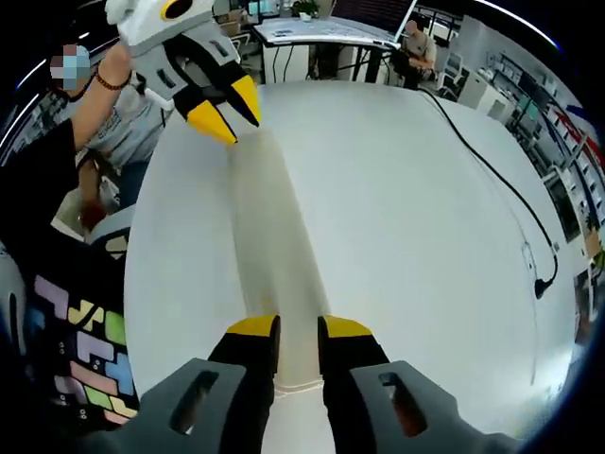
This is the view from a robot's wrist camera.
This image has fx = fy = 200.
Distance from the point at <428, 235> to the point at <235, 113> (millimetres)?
My estimate is 318 millimetres.
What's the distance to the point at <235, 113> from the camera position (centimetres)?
Around 27 centimetres.
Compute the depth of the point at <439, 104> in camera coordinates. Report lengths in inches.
I'd say 13 inches.
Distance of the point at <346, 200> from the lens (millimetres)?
Somewhere near 196 millimetres.
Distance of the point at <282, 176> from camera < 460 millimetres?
Yes.
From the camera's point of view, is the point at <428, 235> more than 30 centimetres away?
No.
